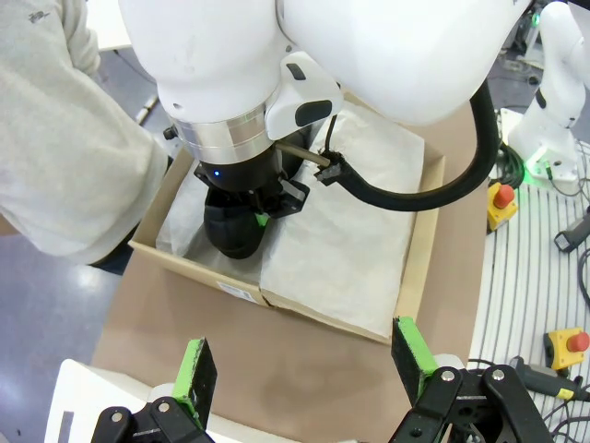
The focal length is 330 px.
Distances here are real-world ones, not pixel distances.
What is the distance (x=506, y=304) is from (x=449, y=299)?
0.579 ft

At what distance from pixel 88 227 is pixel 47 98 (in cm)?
27.2

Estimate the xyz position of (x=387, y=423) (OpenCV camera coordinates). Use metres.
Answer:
(0.123, 0.263, 0.416)

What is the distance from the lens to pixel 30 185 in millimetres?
417

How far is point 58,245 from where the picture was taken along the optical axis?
0.560 m

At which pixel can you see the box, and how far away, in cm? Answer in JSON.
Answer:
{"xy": [419, 259], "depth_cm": 45.0}

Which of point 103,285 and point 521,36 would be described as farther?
point 521,36

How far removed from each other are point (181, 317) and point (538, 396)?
0.639 meters

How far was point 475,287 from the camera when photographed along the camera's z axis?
1.578 ft

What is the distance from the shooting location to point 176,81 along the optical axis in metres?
0.162

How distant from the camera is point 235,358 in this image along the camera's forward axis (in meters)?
0.469

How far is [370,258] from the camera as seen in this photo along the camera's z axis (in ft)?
1.454

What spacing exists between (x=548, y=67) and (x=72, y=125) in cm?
83.8

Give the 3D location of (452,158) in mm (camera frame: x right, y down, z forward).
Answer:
(284, -152, 575)

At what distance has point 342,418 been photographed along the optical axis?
1.393 ft

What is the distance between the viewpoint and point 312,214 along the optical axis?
422 mm

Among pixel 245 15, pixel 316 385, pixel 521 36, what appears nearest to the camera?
pixel 245 15

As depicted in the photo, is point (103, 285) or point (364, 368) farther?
point (103, 285)
